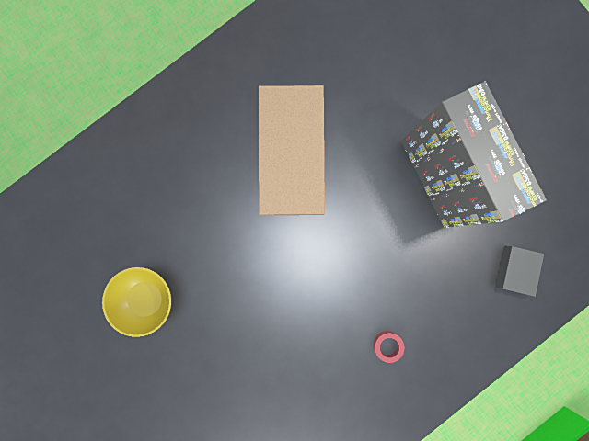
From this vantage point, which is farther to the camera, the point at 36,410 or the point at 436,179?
the point at 36,410

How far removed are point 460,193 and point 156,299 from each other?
1.658 ft

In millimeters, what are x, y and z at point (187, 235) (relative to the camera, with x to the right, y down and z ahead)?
(-181, 26, 742)

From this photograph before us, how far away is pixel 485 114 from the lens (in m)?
0.54

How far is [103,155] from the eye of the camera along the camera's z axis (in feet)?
2.46

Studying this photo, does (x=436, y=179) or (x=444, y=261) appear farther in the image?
(x=444, y=261)

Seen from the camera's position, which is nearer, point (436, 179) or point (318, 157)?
point (436, 179)

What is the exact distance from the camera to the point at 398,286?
0.74m

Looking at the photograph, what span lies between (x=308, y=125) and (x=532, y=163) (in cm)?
38.7

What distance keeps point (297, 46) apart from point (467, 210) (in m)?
0.40

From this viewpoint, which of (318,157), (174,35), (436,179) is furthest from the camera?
(174,35)

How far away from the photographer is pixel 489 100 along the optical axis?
53.9cm

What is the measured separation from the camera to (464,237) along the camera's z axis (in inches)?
29.17

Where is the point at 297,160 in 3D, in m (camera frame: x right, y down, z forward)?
(0.005, -0.098, 0.717)

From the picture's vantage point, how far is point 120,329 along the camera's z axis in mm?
698

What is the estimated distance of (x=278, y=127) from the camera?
720 millimetres

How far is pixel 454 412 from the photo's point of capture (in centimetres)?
72.6

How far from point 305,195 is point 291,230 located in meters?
0.07

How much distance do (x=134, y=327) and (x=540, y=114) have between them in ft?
2.52

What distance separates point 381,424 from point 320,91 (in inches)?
22.04

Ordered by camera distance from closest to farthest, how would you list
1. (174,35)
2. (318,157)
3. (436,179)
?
(436,179) → (318,157) → (174,35)

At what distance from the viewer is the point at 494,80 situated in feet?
2.48

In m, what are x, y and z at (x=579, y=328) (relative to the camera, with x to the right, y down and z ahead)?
(1.013, 0.385, 1.563)
